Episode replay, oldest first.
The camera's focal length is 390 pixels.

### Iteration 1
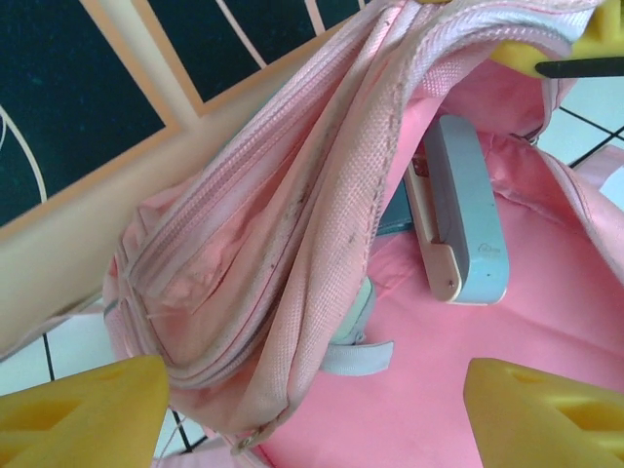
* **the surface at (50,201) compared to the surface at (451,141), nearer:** The surface at (451,141)

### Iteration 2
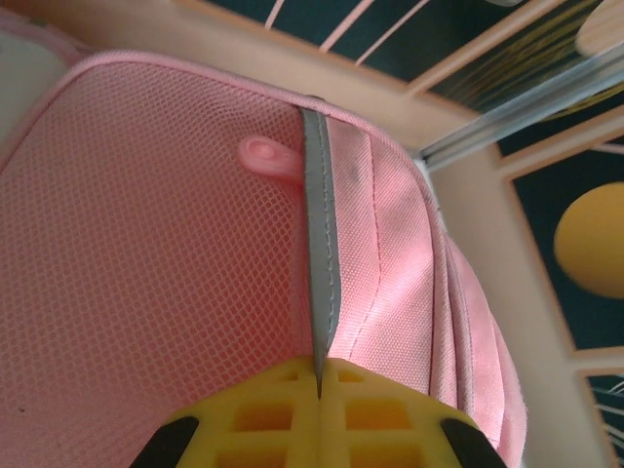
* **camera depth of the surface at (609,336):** 60.6 cm
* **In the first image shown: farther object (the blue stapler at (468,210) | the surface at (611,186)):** The surface at (611,186)

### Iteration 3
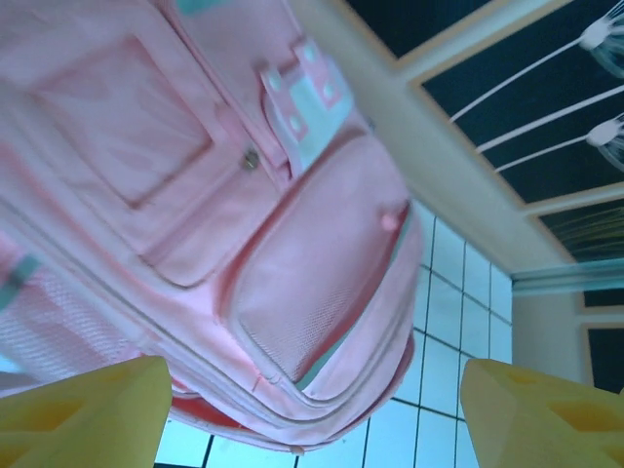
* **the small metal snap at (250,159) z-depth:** 26.2 cm
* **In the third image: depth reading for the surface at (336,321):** 29.3 cm
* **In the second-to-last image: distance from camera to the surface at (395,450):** 5.9 cm

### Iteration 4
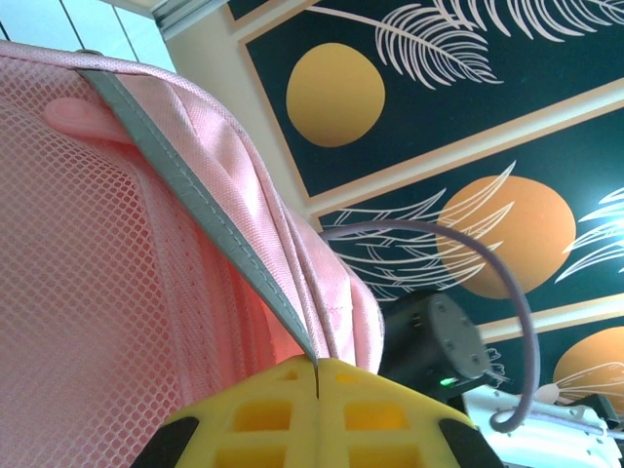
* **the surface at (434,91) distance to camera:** 64.8 cm
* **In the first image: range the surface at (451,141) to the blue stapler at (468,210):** 5.9 cm
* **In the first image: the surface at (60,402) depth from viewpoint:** 7.1 cm
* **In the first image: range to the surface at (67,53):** 29.4 cm
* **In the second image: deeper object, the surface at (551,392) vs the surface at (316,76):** The surface at (551,392)
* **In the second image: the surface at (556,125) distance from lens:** 63.6 cm
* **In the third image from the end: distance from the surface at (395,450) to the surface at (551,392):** 76.9 cm
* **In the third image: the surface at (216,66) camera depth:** 25.6 cm
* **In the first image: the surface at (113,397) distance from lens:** 7.1 cm
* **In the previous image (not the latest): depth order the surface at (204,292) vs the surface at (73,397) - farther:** The surface at (204,292)
